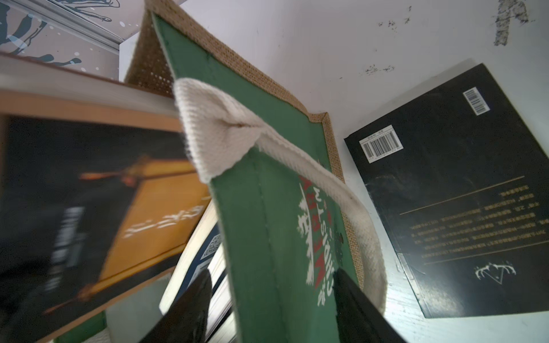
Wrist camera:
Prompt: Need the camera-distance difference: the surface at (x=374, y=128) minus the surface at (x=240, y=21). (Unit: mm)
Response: Looks like -122 mm.

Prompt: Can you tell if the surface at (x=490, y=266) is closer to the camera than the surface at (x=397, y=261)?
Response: Yes

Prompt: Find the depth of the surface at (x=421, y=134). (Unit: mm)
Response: It's about 211 mm away.

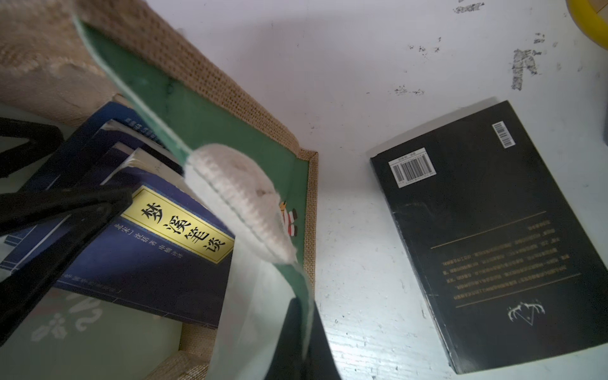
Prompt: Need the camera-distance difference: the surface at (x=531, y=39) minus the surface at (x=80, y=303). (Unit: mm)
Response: Looks like 55 mm.

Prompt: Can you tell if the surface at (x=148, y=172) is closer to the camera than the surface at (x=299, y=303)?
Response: No

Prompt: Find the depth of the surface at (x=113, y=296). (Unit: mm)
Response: It's about 178 mm away.

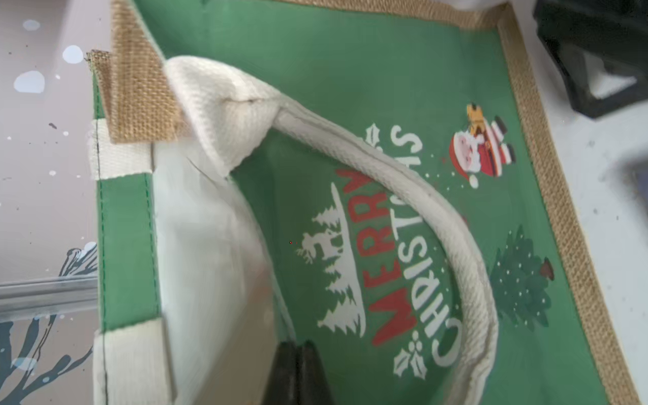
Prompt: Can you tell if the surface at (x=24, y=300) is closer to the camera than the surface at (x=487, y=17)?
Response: No

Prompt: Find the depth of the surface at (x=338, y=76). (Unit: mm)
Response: It's about 162 mm away.

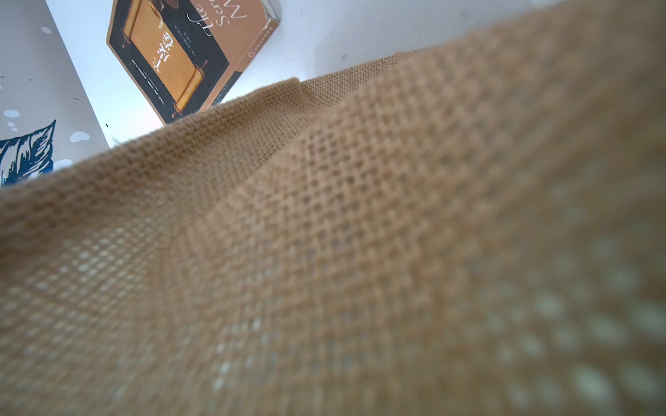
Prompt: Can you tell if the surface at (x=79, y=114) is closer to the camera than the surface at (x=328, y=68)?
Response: No

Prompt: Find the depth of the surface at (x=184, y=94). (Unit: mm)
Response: It's about 281 mm away.

